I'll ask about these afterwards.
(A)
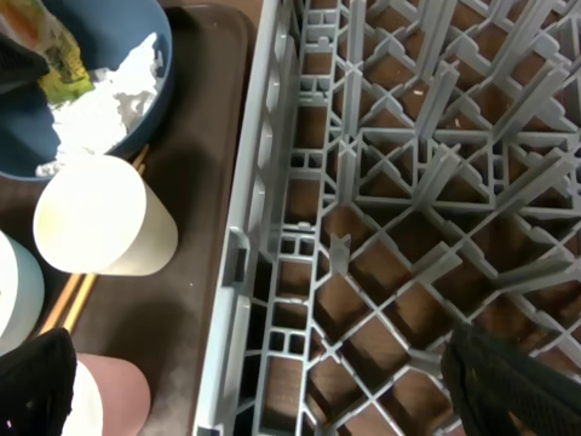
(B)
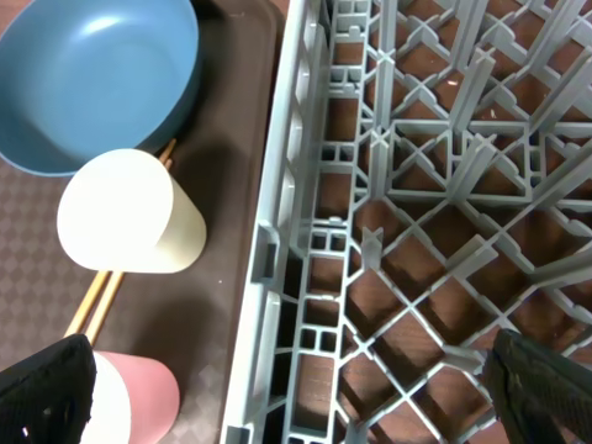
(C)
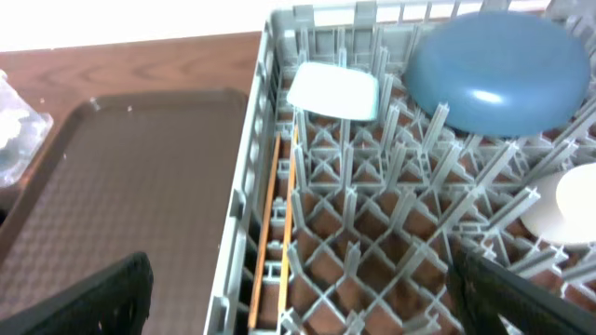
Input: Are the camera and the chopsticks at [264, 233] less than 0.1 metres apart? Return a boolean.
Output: false
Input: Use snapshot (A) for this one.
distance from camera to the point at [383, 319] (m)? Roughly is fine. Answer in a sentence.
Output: The distance from the camera to the point at [383, 319] is 0.27 metres.
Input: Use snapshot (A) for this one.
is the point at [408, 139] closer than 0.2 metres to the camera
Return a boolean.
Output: false
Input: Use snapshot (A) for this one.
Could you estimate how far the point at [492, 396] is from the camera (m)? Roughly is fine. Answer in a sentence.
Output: The camera's distance to the point at [492, 396] comes out to 0.08 metres.
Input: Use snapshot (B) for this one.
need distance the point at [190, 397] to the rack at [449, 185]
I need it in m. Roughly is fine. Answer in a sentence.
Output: The rack at [449, 185] lies at a distance from the point at [190, 397] of about 0.23 metres.
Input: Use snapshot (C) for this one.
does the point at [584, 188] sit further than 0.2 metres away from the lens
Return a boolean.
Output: true
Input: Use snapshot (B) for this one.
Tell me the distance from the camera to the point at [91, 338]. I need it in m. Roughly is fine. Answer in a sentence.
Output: The point at [91, 338] appears at a camera distance of 0.30 metres.
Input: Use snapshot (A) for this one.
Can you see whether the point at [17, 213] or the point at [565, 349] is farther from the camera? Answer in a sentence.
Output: Of the point at [17, 213] and the point at [565, 349], the camera is farther from the point at [17, 213].
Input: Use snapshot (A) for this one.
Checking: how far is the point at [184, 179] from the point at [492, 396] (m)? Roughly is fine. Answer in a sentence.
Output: The point at [184, 179] and the point at [492, 396] sit about 0.28 metres from each other.
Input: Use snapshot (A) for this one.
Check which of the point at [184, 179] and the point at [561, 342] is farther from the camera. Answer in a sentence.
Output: Ranking the point at [184, 179] and the point at [561, 342] by depth, the farther comes out as the point at [184, 179].
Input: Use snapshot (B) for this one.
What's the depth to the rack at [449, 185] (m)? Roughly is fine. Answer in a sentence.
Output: The camera sees the rack at [449, 185] at a depth of 0.27 metres.
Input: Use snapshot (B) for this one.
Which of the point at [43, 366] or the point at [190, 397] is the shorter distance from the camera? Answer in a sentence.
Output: Between the point at [43, 366] and the point at [190, 397], the lens is nearest to the point at [43, 366].
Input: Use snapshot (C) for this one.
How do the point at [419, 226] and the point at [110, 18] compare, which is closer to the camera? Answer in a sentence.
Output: Between the point at [110, 18] and the point at [419, 226], the nearer to the camera turns out to be the point at [419, 226].
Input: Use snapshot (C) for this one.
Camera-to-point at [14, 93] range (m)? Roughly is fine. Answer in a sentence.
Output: The distance from the camera to the point at [14, 93] is 0.44 metres.
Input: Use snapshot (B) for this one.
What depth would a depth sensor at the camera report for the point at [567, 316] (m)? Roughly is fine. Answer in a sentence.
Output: The distance between the lens and the point at [567, 316] is 0.26 metres.
